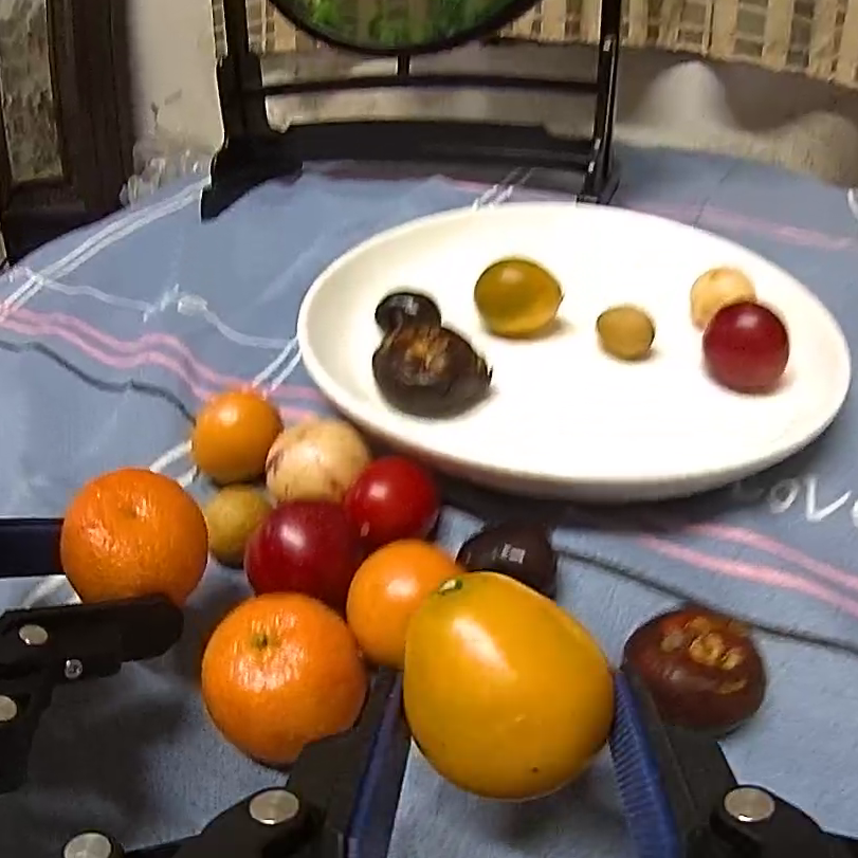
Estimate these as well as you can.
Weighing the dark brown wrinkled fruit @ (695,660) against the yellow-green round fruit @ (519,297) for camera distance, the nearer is the dark brown wrinkled fruit.
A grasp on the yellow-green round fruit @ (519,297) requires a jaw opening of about 0.04 m.
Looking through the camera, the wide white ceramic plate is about 0.27 m away.
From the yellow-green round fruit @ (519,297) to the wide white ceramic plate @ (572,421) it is 0.07 m.
